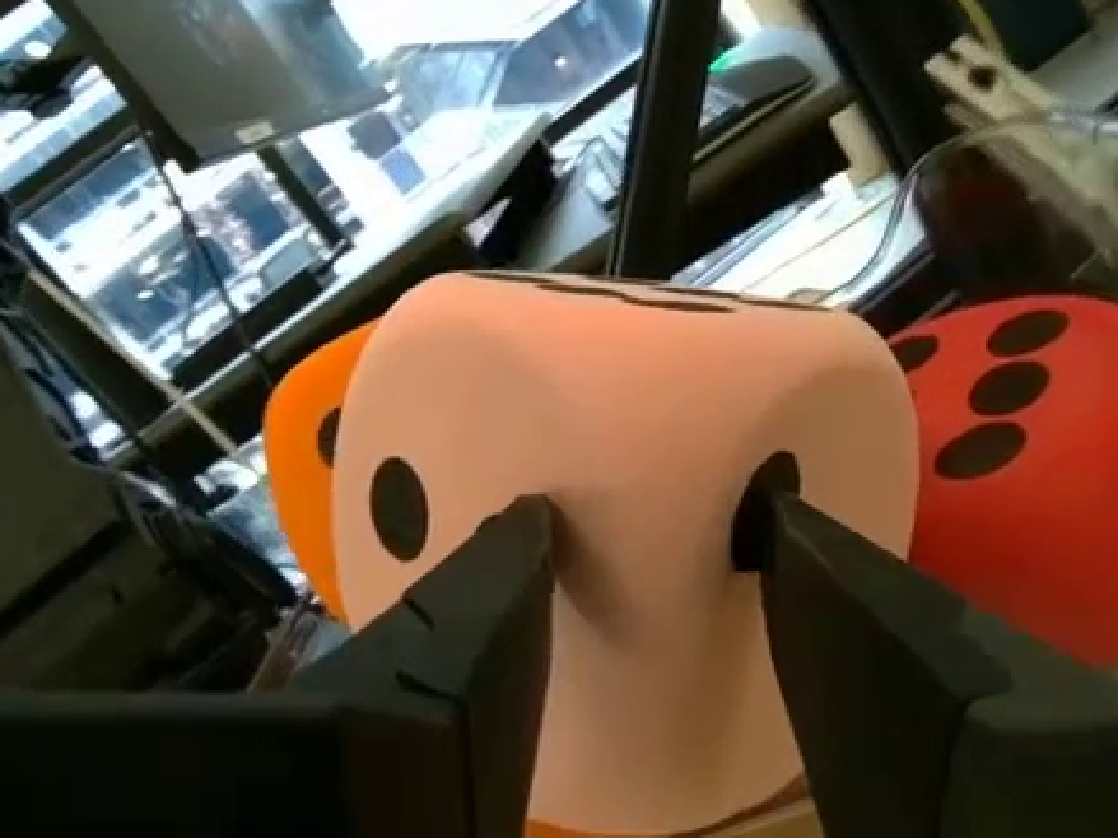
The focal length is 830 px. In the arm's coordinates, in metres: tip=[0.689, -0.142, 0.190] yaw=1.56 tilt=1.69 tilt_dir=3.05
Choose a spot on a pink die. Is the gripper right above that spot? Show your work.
Pink die: pixel (599, 393)
Spot straight below the gripper: (647, 531)
Offset right in the image ≈ 0.005 m, ignoring height (the point only appears left of the landing spot because of the viewpoint)
Offset up in the image ≈ -0.001 m
Image right, in the arm's axes = (cos(yaw), sin(yaw)) = (cos(1.56), sin(1.56)) = (0.011, 1.000)
Image up, in the arm's axes = (-sin(yaw), cos(yaw)) = (-1.000, 0.011)
Move = offset right * image right + offset up * image up = 0.005 * (0.011, 1.000) + (-0.001) * (-1.000, 0.011) = (0.001, 0.005) m
Goal = tip + move = (0.689, -0.142) + (0.001, 0.005) = (0.690, -0.137) m
Distance to move = sqrt(0.001^2 + 0.005^2) = 0.005 m
Lined up (within 0.02 m)? 0.005 < 0.02, so yes
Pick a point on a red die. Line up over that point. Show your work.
Red die: pixel (1086, 528)
Spot straight below the gripper: (647, 531)
Offset right in the image ≈ 0.062 m
Offset up in the image ≈ 0.036 m
Image right, in the arm's axes = (cos(yaw), sin(yaw)) = (cos(1.56), sin(1.56)) = (0.011, 1.000)
Image up, in the arm's axes = (-sin(yaw), cos(yaw)) = (-1.000, 0.011)
Move = offset right * image right + offset up * image up = 0.062 * (0.011, 1.000) + 0.036 * (-1.000, 0.011) = (-0.035, 0.062) m
Goal = tip + move = (0.689, -0.142) + (-0.035, 0.062) = (0.654, -0.080) m
Distance to move = sqrt((-0.035)^2 + 0.062^2) = 0.071 m
Lined up before moving (within 0.02 m)? 0.071 >= 0.02, so no
